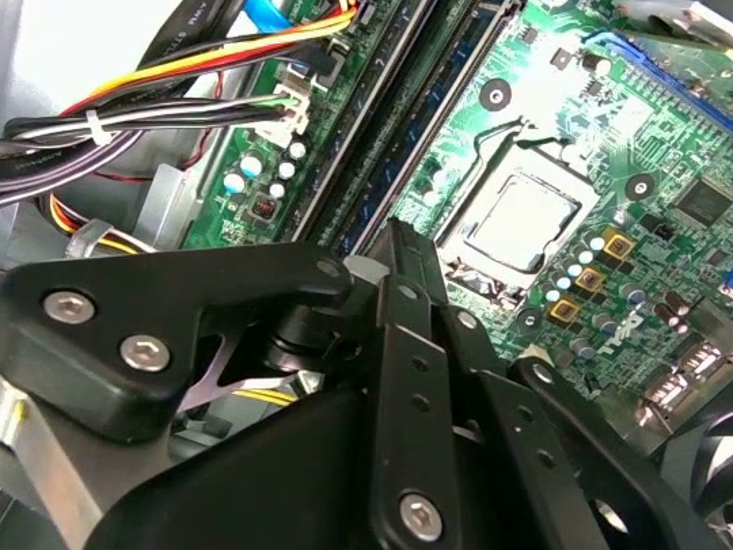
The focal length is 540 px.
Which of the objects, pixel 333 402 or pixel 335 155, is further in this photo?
pixel 335 155

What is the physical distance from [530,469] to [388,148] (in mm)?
148

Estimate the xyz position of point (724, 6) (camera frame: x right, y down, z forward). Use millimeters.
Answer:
(85, -64, 129)

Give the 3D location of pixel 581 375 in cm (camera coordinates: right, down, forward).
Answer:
(11.0, 5.1, 27.3)

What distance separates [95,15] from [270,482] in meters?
0.199

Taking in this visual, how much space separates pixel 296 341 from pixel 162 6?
0.498ft

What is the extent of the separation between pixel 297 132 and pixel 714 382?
233mm

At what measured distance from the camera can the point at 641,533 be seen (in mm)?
94

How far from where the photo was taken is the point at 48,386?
0.069m

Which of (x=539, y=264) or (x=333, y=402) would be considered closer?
(x=333, y=402)

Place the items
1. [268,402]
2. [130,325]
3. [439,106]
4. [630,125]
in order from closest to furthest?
[130,325] → [439,106] → [630,125] → [268,402]

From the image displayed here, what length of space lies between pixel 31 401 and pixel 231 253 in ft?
0.146

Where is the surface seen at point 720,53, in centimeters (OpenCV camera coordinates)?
(8.9, -5.6, 13.6)

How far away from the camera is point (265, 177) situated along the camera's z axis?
210 millimetres

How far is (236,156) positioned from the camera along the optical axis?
208 millimetres

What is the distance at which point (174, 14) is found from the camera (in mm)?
136

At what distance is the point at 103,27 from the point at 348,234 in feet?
0.391

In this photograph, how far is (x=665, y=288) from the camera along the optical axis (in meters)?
0.249

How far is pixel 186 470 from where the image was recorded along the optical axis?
0.213 feet

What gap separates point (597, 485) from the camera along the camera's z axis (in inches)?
4.12

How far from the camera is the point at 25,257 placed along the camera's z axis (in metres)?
0.200

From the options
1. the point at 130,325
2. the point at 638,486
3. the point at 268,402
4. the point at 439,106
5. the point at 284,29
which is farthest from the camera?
the point at 268,402

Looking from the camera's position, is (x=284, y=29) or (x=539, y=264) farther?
(x=539, y=264)
